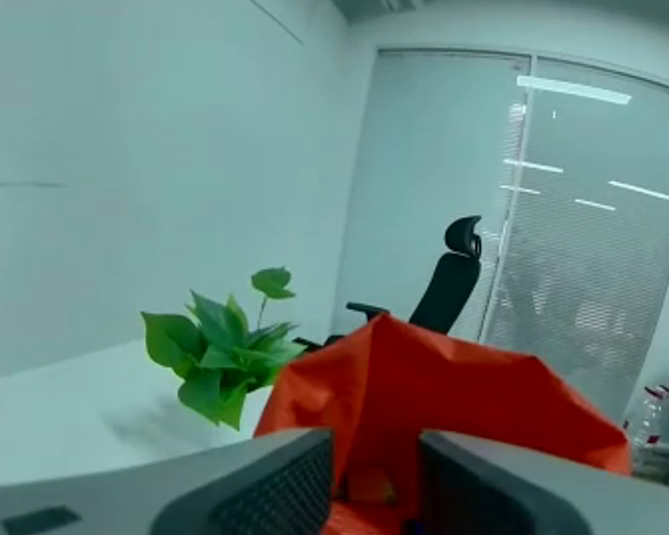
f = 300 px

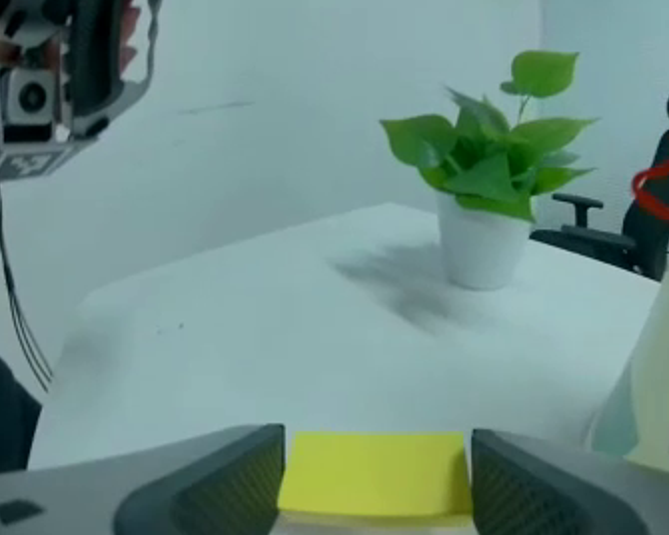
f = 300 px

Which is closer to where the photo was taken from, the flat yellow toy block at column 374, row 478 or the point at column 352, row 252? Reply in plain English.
Checking the flat yellow toy block at column 374, row 478 against the point at column 352, row 252, the one with less depth is the flat yellow toy block at column 374, row 478.

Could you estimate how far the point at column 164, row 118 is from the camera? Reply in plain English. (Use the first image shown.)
In camera coordinates, the point at column 164, row 118 has a depth of 1.17 metres.

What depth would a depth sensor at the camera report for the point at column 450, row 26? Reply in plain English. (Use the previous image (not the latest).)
The point at column 450, row 26 lies at roughly 1.72 metres from the camera.

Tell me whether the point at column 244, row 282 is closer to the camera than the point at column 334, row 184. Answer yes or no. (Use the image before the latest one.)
Yes

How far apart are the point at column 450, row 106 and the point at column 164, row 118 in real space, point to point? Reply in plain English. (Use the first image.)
The distance separating the point at column 450, row 106 and the point at column 164, row 118 is roughly 1.67 metres.

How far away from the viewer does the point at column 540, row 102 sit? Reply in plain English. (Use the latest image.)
Measured from the camera, the point at column 540, row 102 is 1.49 metres away.

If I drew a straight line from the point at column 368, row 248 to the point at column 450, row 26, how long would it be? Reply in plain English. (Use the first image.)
Going straight from the point at column 368, row 248 to the point at column 450, row 26 covers 1.73 metres.

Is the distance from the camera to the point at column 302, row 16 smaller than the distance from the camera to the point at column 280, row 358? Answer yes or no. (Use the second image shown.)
No

